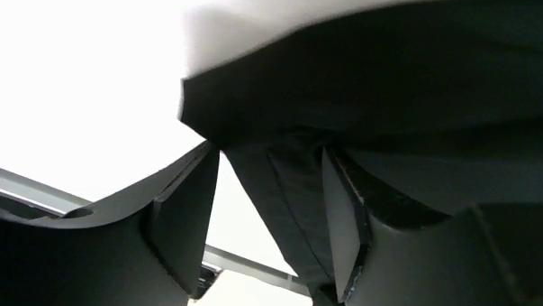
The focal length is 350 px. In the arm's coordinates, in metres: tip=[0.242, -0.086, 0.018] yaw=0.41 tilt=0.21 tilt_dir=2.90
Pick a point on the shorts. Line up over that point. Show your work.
Shorts: pixel (298, 206)
Where the gripper would land: (270, 141)
Gap right in the image ≈ 0.013 m
Gap up in the image ≈ -0.050 m
Image right, in the arm's axes = (cos(yaw), sin(yaw)) = (cos(0.41), sin(0.41)) = (0.917, 0.399)
Image up, in the arm's axes = (-sin(yaw), cos(yaw)) = (-0.399, 0.917)
Move = gap right × image right + gap up × image up = 0.013 × (0.917, 0.399) + (-0.050) × (-0.399, 0.917) = (0.032, -0.041) m
New position = tip + move = (0.242, -0.086) + (0.032, -0.041) = (0.274, -0.127) m
Distance to move = √(0.032² + (-0.041)²) = 0.052 m
Already lined up (within 0.02 m)? 0.052 ≥ 0.02, so no
